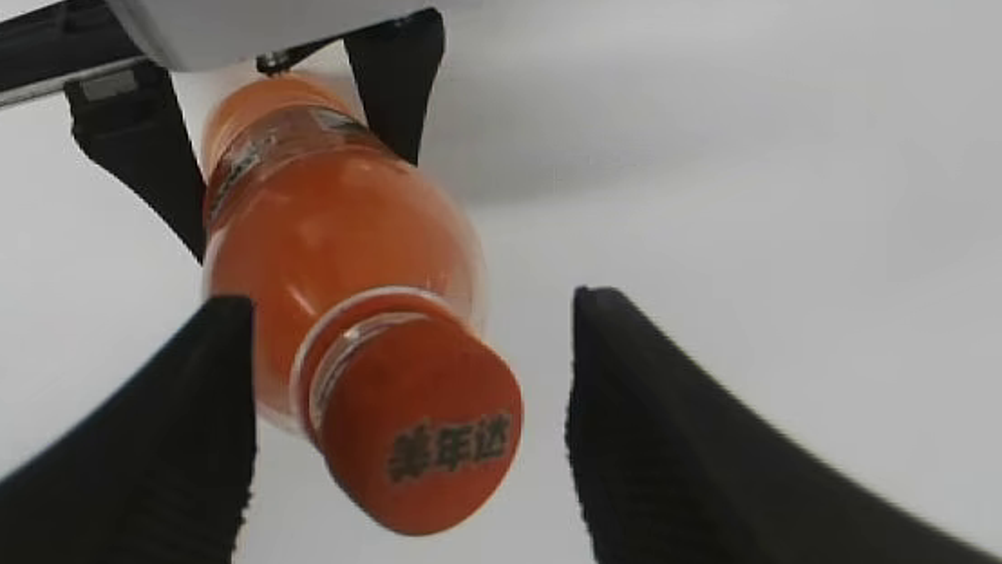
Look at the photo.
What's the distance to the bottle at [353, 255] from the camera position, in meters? 0.151 meters.
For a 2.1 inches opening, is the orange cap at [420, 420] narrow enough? Yes.
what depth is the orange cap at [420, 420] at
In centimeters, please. 11.5 centimeters.
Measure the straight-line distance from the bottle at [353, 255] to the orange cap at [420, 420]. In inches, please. 1.6 inches.
